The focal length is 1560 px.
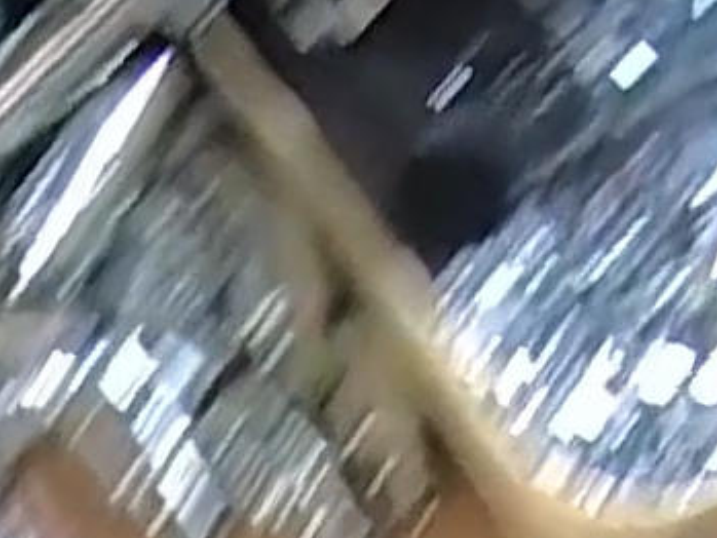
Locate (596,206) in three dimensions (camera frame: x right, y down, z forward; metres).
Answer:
(0.057, -0.015, 0.371)

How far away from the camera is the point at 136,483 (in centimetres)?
37.0

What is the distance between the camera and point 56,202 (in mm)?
395

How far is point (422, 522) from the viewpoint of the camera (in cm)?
35.5

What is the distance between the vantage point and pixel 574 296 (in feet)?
1.18

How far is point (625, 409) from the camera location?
340mm

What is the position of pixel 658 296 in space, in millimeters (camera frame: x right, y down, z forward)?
(69, 7, 354)

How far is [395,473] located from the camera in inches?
14.19

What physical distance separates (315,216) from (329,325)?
0.086ft

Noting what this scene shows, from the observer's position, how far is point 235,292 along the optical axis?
1.277 feet

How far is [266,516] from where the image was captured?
0.36m

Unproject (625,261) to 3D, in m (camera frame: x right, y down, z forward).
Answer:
(0.063, -0.002, 0.362)

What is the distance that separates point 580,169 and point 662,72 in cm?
3.7

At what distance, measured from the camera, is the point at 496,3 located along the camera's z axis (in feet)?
1.32
